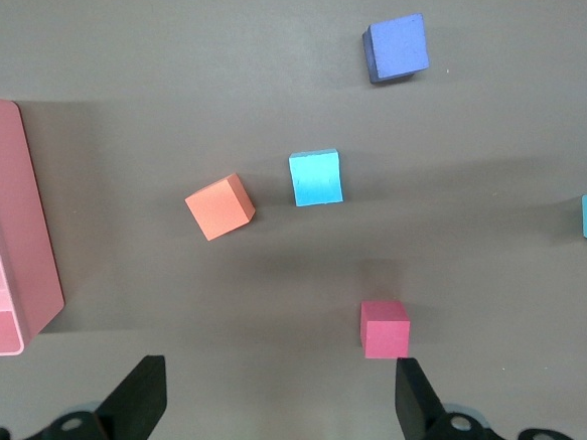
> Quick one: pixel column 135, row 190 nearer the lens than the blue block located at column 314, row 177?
No
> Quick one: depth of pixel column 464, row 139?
51.2 centimetres
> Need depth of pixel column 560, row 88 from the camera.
49.0 centimetres
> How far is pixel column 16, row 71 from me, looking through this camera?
51.2 centimetres
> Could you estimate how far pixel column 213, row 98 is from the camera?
51.1 centimetres
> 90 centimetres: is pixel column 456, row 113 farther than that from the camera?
No
